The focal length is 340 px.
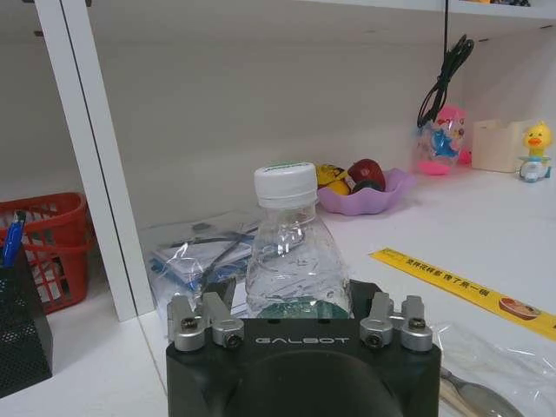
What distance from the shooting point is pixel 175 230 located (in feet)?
1.900

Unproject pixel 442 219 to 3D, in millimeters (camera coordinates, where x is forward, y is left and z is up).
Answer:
(578, -289, -14)

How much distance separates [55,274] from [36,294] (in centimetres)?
6.0

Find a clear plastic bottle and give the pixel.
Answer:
(294, 248)

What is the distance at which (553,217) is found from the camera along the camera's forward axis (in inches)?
21.06

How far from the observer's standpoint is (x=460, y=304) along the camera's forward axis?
34.2cm

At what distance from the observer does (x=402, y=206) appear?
66.2 centimetres

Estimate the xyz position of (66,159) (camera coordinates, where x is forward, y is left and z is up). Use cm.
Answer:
(51.6, 31.7, 7.9)

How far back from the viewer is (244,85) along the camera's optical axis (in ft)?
2.089

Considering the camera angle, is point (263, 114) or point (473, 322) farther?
point (263, 114)

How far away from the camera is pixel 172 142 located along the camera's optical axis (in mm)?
594

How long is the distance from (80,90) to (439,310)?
1.316 feet

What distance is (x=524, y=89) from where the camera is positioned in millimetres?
844

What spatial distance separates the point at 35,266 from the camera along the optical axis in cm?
37.4

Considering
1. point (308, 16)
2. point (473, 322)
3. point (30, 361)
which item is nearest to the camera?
point (30, 361)

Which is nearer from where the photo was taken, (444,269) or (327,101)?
(444,269)

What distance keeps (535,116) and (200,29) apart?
83.5 cm

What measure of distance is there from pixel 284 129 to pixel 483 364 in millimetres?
542
